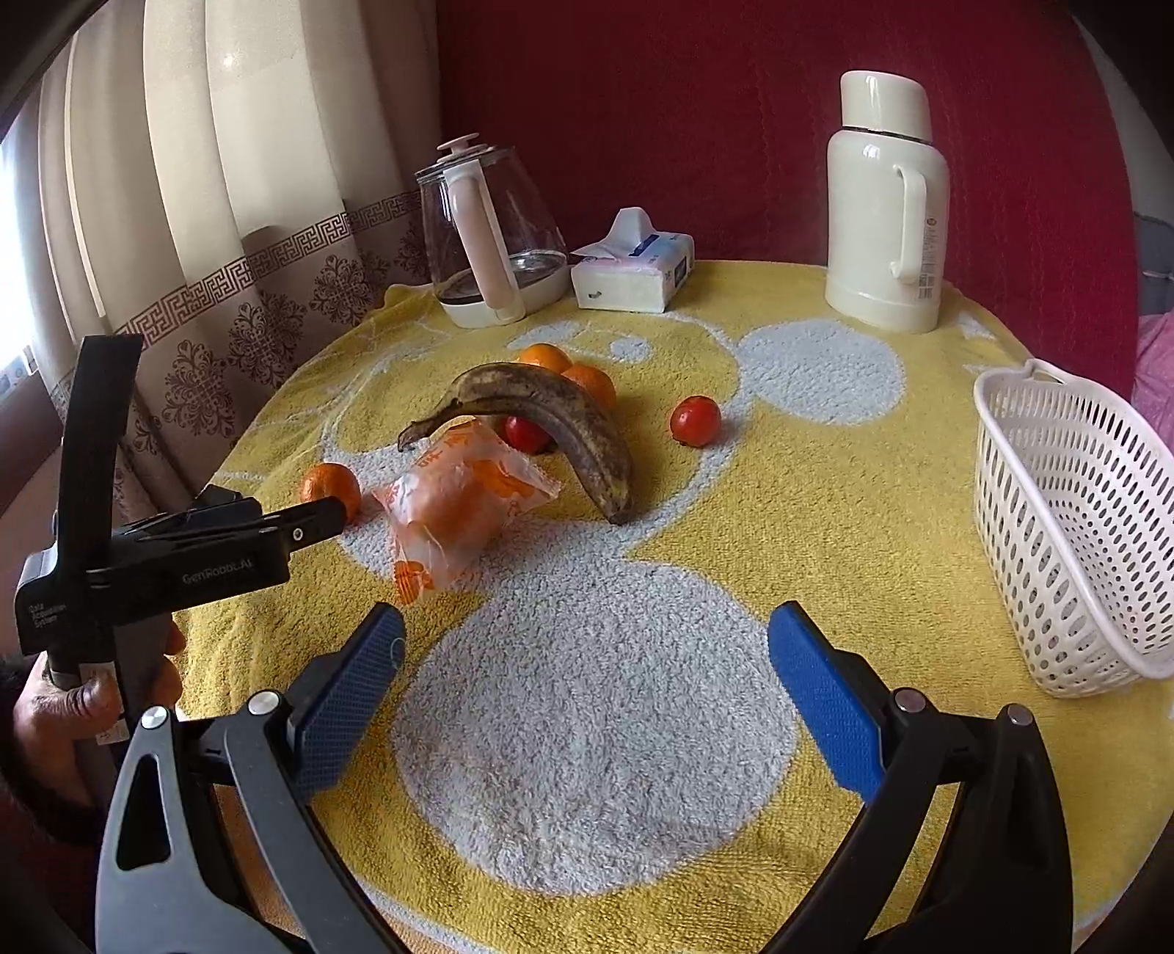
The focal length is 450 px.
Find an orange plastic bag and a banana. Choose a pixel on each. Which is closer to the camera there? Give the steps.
Orange plastic bag: at (470, 481), depth ≈ 20.0 cm
Banana: at (532, 392), depth ≈ 23.8 cm
Depths: 20.0 < 23.8
Closer: orange plastic bag
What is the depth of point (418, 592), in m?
0.196
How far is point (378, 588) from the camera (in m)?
0.214
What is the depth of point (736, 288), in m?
0.422
